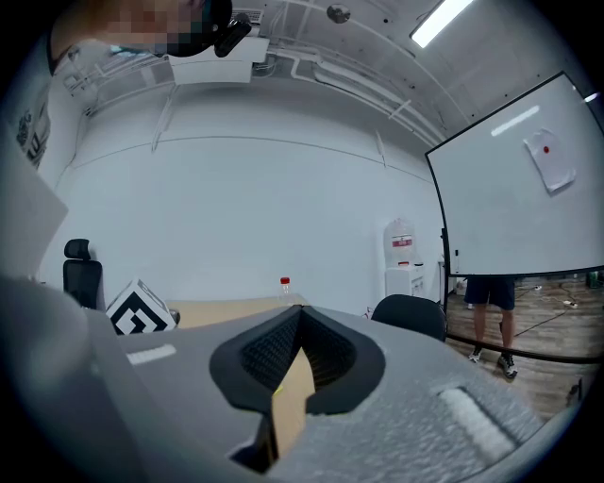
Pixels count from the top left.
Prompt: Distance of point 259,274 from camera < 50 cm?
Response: no

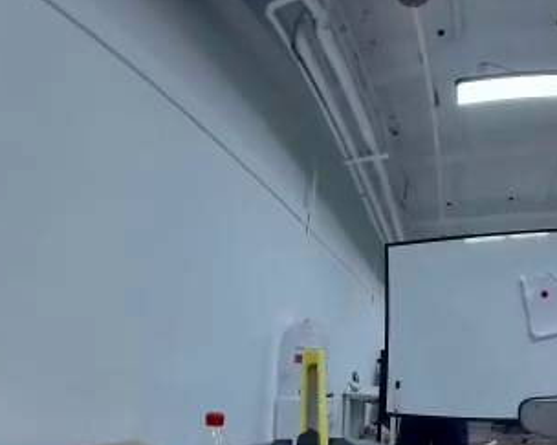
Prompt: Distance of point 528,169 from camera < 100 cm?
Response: no

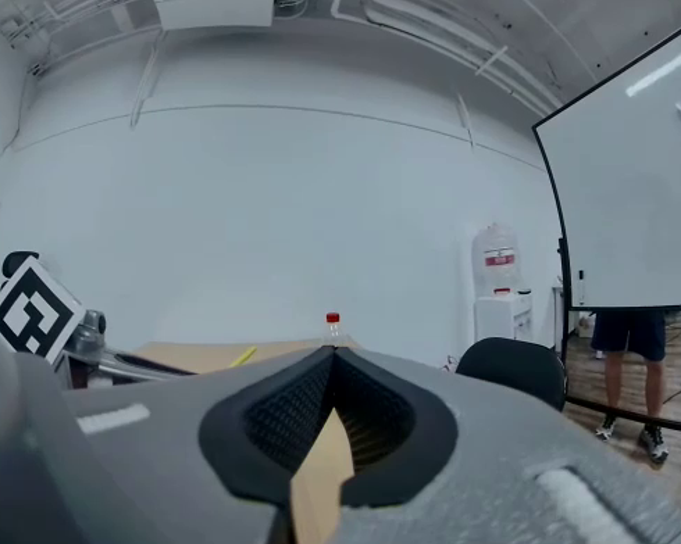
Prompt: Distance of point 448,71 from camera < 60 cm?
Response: no

